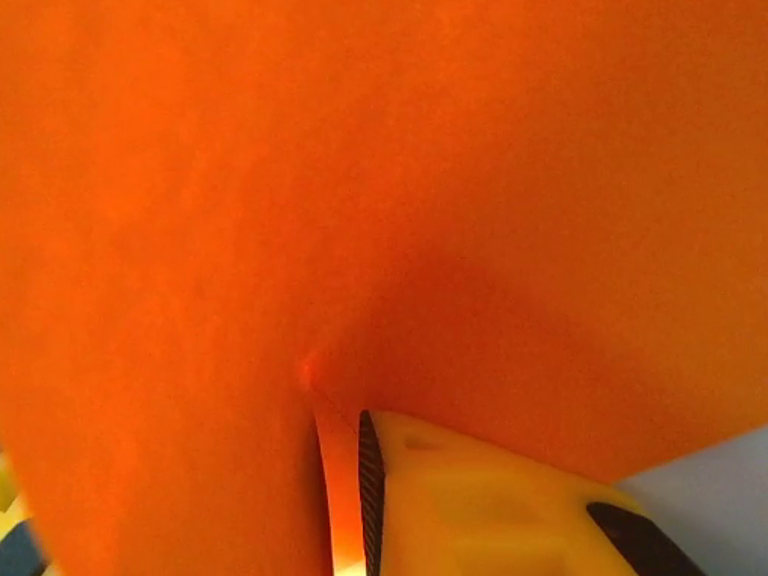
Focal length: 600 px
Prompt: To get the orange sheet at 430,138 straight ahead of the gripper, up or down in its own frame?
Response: Move up.

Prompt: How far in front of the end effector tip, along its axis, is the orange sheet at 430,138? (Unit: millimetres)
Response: About 9 mm, forward only.

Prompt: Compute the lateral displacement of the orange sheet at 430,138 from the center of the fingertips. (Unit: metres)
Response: It's 0.013 m right.

